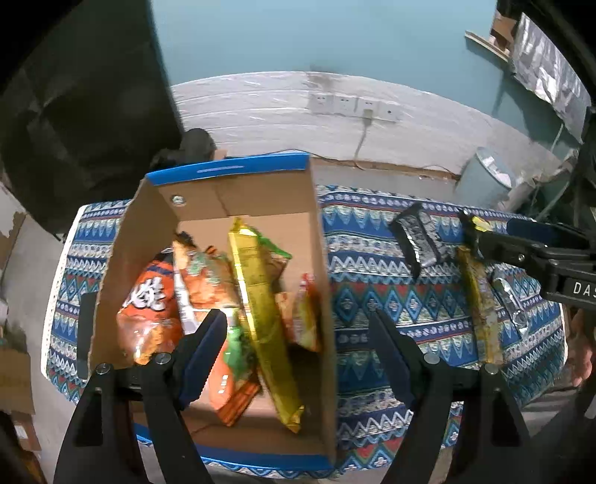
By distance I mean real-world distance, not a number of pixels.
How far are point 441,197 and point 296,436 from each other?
3.510 feet

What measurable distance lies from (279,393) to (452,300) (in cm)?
28.8

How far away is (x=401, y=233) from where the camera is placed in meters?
0.31

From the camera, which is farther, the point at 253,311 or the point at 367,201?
the point at 367,201

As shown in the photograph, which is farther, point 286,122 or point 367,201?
point 286,122

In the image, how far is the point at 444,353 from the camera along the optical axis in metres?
0.25

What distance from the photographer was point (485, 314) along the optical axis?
247mm

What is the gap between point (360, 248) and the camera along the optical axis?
0.999 ft

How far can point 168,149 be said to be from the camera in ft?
2.25

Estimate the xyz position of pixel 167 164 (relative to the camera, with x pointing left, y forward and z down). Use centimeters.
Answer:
(44.5, 66.0, -30.2)

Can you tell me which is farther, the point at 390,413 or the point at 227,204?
the point at 227,204

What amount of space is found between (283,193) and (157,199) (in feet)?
0.60

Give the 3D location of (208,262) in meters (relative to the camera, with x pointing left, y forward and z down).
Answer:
(0.074, 0.184, 0.010)

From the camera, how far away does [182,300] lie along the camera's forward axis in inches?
6.91

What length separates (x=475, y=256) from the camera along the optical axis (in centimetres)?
28.7

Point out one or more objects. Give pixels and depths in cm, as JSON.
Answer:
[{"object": "blue-edged cardboard box", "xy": [238, 171], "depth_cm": 26.4}, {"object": "long gold packet", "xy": [260, 312], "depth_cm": 20.4}, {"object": "orange bag", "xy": [148, 302], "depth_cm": 18.7}]

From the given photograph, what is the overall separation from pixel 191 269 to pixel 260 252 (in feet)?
0.25

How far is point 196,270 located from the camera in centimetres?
17.1
